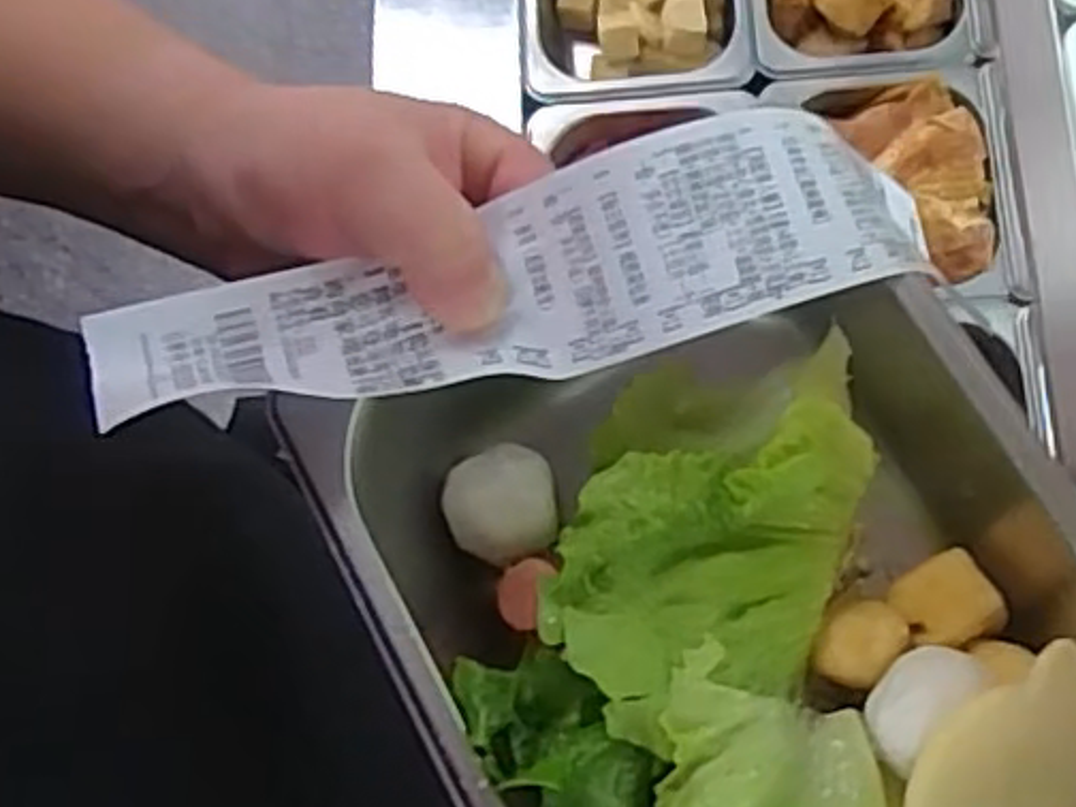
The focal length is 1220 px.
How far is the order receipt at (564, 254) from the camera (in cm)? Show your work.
Edge pixels: (97, 410), (881, 173)
True span ~ 22.5 cm
Span in the image = sqrt((881 - 97)**2 + (410 - 173)**2) = 819 px
Distance = focal length * true span / span in the image = 1220 * 22.5 / 819 = 33.5 cm
